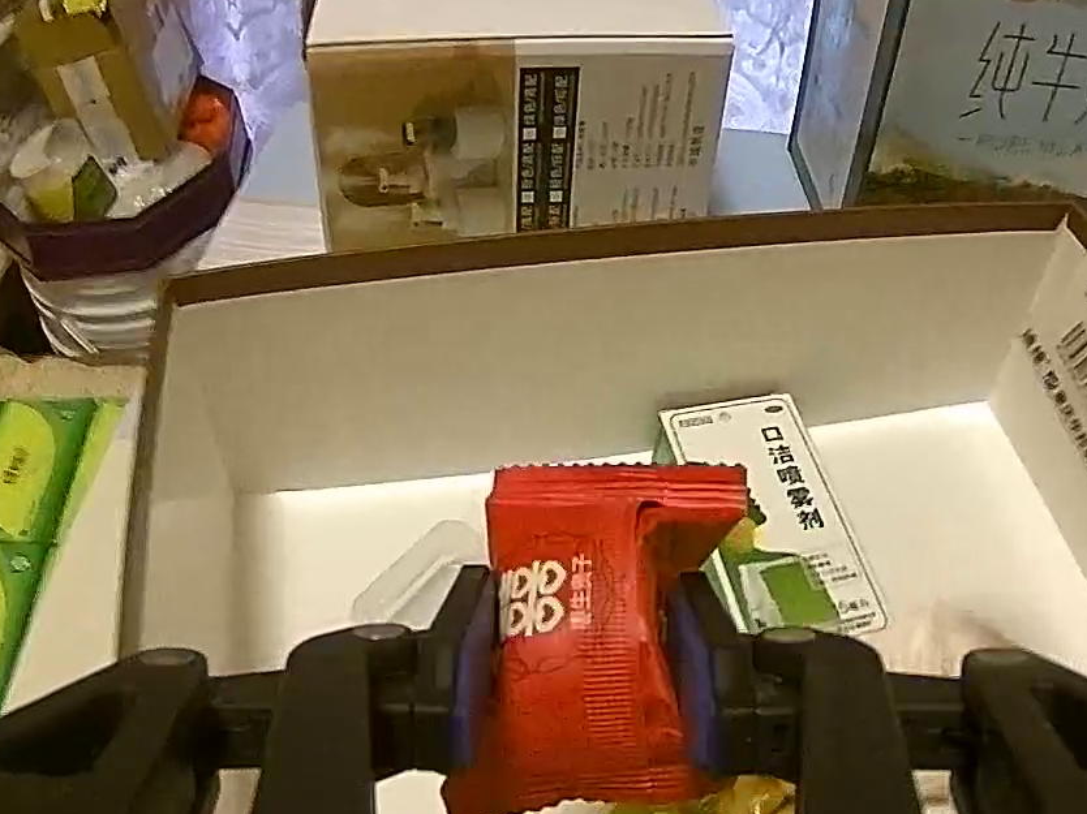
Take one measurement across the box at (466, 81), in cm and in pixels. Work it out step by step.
True size ≈ 17.8 cm
Edge pixels: (311, 94), (730, 59)
Apparent size = √((730 - 311)² + (94 - 59)²) = 420 px
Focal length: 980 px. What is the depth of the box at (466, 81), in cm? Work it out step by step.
Depth = focal length × true size / apparent size = 980 × 17.8 / 420 = 41.5 cm
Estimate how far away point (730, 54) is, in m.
0.40
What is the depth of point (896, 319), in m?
0.38
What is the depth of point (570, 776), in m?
0.12
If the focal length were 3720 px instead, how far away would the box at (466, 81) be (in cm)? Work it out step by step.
Depth = focal length × true size / apparent size = 3720 × 17.8 / 420 = 157.7 cm
